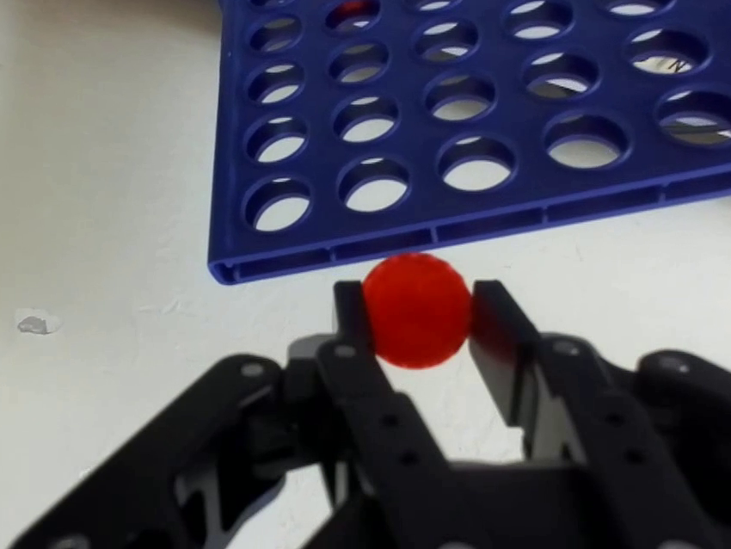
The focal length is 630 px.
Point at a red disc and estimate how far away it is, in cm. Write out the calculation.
Location: (413, 287)
Opposite edges: (409, 254), (431, 366)
Size in the image = √((431 − 409)² + (366 − 254)²) = 114 px
True size ≈ 3.0 cm
Distance = focal length × true size / size in the image = 630 × 3.0 / 114 = 16.6 cm
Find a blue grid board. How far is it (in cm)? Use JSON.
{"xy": [611, 68], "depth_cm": 21.6}
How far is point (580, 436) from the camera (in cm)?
9.3
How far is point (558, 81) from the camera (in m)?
0.224
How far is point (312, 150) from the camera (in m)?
0.231
